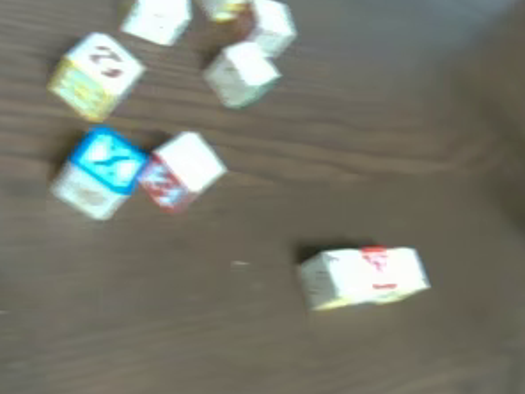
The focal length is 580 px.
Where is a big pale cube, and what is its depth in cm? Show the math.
Location: (156, 20)
Edge pixels: (134, 0), (190, 18)
Size in pixels = sqrt((190 - 134)^2 + (18 - 0)^2) = 59 px
Real size: about 3.5 cm
Depth = focal length * real size / size in pixels = 580 * 3.5 / 59 = 34.4 cm
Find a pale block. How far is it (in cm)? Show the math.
Location: (185, 169)
Edge pixels: (151, 195), (207, 146)
Size in pixels = sqrt((207 - 151)^2 + (195 - 146)^2) = 74 px
Real size: about 4.3 cm
Depth = focal length * real size / size in pixels = 580 * 4.3 / 74 = 33.7 cm
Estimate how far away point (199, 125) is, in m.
0.381
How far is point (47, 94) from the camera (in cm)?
31.9
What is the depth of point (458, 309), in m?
0.483
